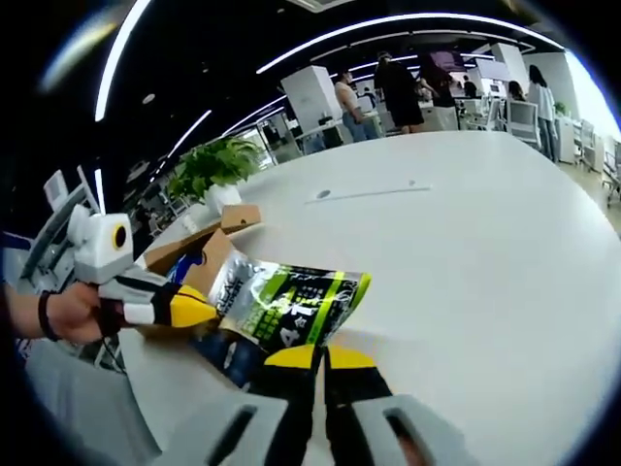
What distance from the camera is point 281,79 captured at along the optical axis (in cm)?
413.2

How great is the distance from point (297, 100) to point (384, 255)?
19.330 feet

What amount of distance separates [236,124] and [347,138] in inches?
167.59

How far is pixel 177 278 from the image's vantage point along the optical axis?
302mm

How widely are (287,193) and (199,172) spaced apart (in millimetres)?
337

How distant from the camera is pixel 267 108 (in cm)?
495.9

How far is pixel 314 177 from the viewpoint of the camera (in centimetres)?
64.6

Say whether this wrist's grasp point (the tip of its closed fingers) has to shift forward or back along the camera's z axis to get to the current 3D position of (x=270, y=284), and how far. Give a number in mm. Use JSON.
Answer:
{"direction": "forward", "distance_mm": 45}

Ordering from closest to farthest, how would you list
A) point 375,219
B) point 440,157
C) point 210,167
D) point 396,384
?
point 396,384 → point 375,219 → point 440,157 → point 210,167

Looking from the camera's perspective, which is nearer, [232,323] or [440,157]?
[232,323]

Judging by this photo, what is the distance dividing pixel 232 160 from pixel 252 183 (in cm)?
40.5

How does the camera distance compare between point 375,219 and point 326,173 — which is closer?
point 375,219

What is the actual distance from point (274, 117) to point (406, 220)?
6413mm

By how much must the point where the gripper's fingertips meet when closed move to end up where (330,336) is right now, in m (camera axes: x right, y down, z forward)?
(-0.004, 0.002, -0.002)

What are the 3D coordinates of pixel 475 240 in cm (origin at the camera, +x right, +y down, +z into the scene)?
(19.8, -1.2, 20.2)

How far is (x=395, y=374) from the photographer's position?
0.14 metres

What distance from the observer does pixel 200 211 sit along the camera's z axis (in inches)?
44.33

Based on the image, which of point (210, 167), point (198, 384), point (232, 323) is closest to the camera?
point (232, 323)

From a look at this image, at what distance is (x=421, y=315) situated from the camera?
0.17m

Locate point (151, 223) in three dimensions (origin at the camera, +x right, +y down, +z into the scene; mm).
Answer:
(-4290, -664, 3924)

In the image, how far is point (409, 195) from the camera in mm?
341

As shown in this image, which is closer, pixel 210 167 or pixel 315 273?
pixel 315 273

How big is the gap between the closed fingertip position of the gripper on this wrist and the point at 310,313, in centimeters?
2.2

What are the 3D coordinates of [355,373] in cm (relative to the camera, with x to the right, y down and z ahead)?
(1.6, 5.5, 7.8)

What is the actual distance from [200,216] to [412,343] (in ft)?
3.71

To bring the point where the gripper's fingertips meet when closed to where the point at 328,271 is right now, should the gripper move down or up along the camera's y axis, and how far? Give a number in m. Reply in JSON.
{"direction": "up", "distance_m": 0.038}

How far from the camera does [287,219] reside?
1.474ft
